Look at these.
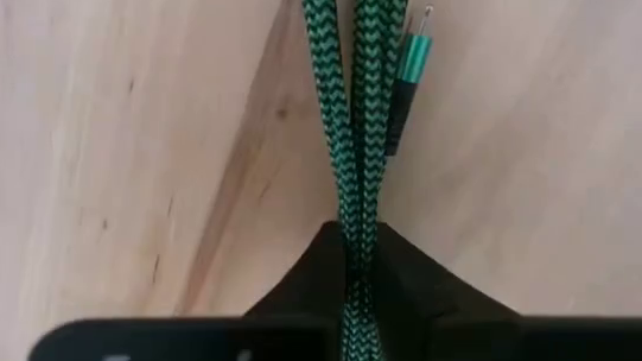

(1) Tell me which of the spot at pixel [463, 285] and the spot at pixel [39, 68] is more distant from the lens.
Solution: the spot at pixel [39, 68]
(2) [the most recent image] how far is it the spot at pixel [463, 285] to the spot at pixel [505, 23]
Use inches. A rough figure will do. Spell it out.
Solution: two inches
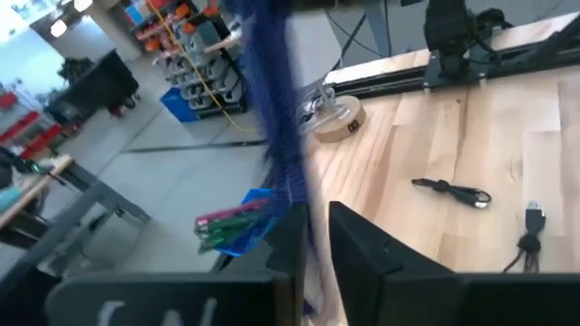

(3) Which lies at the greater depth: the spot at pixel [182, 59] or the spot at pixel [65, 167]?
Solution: the spot at pixel [182, 59]
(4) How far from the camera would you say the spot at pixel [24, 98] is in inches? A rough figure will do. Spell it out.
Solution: one hundred ninety-two inches
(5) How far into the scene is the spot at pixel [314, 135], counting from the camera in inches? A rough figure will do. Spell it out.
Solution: thirty inches
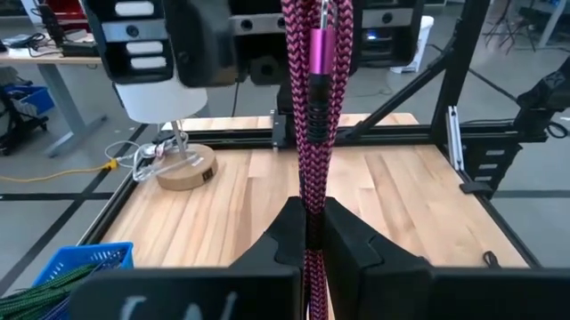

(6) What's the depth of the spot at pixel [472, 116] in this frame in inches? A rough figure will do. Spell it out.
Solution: one hundred eleven inches
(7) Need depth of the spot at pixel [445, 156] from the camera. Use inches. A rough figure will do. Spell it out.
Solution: twenty-eight inches
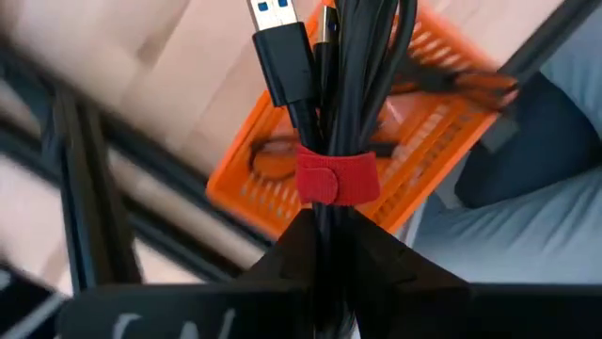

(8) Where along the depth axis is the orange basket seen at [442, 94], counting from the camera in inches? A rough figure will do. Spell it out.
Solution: seven inches
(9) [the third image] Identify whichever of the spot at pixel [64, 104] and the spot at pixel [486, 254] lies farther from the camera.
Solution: the spot at pixel [64, 104]
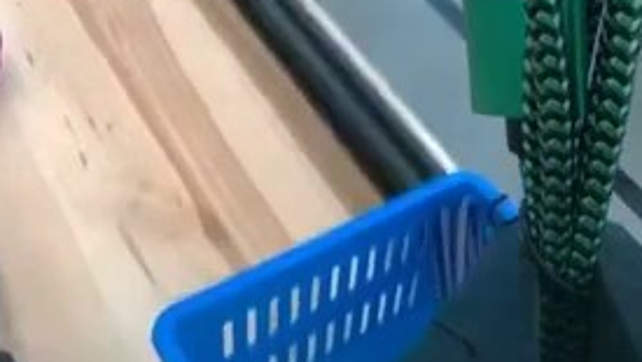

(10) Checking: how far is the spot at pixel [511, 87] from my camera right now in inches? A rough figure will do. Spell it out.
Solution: three inches
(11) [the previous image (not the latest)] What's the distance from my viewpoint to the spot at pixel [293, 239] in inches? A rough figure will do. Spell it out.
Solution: three inches
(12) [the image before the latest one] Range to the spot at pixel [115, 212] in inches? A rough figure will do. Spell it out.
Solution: six inches
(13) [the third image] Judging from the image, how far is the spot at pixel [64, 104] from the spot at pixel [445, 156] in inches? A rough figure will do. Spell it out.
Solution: one hundred twenty-one inches
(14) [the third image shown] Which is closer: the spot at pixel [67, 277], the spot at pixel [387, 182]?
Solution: the spot at pixel [67, 277]
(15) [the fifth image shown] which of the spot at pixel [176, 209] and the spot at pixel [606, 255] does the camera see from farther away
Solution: the spot at pixel [176, 209]
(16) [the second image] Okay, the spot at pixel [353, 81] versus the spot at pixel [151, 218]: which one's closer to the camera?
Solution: the spot at pixel [353, 81]
